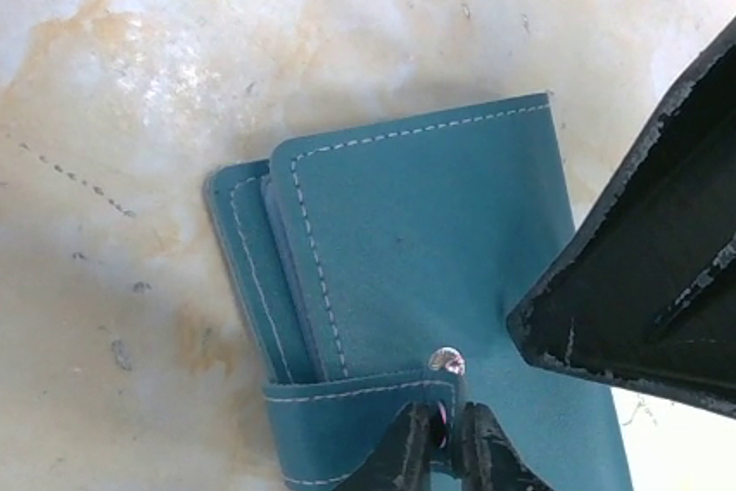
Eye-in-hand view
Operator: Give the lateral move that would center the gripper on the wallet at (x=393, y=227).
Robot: Left 0.010 meters
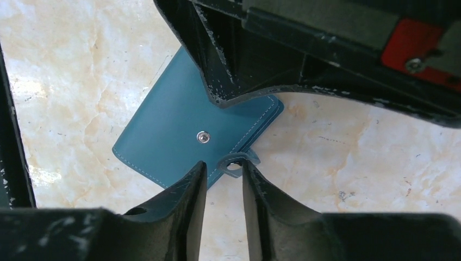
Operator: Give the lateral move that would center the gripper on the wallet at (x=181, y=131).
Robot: Left 0.029 meters
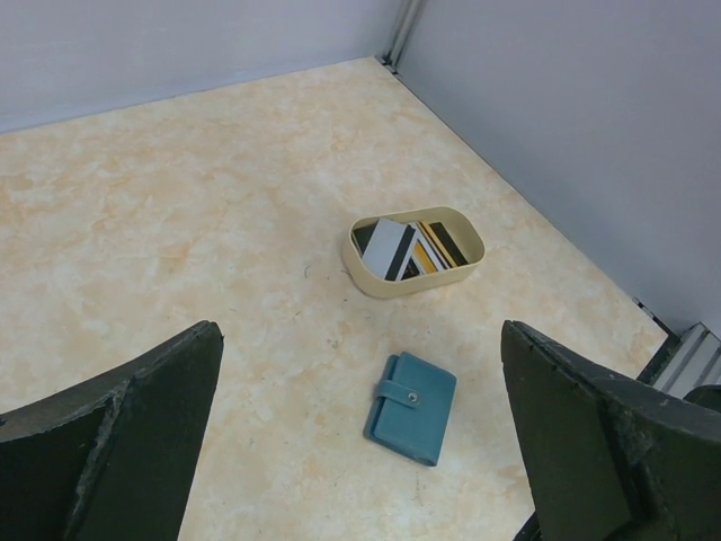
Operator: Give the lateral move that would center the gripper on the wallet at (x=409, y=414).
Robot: Right 0.052 meters
